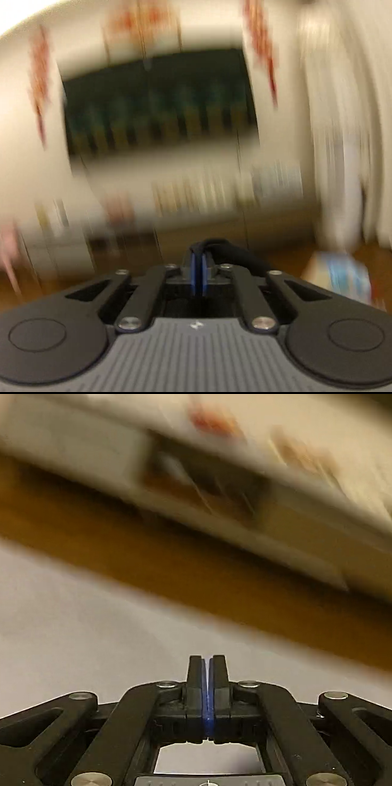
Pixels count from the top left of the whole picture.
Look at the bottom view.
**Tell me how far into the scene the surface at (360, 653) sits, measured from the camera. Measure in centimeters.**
152.4 centimeters

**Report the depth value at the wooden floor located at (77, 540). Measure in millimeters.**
1428 millimeters

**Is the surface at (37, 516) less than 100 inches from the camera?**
yes

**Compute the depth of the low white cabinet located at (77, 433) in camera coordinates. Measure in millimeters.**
1365 millimeters

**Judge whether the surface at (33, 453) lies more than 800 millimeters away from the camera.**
yes

